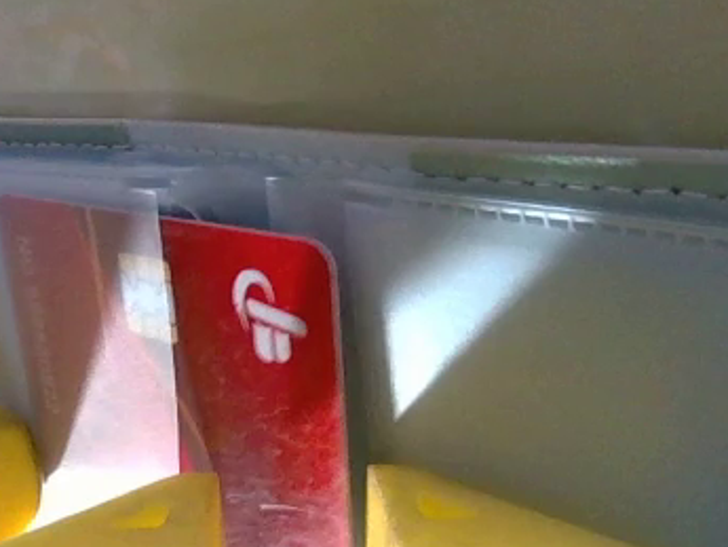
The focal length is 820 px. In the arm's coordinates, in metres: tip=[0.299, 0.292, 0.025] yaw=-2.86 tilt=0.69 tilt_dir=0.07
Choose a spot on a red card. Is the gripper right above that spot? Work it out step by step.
Red card: at (256, 292)
Spot straight below the gripper: (296, 506)
Error right in the picture ≈ -0.004 m
Error up in the picture ≈ 0.026 m
Picture right, in the arm's axes = (cos(yaw), sin(yaw)) = (cos(-2.86), sin(-2.86)) = (-0.961, -0.278)
Picture up, in the arm's axes = (-sin(yaw), cos(yaw)) = (0.278, -0.961)
Move = error right × picture right + error up × picture up = -0.004 × (-0.961, -0.278) + 0.026 × (0.278, -0.961) = (0.011, -0.024) m
Target = tip + move = (0.299, 0.292) + (0.011, -0.024) = (0.310, 0.268) m
Distance to move = √(0.011² + (-0.024)²) = 0.026 m
Lined up (within 0.02 m)? 0.026 ≥ 0.02, so no
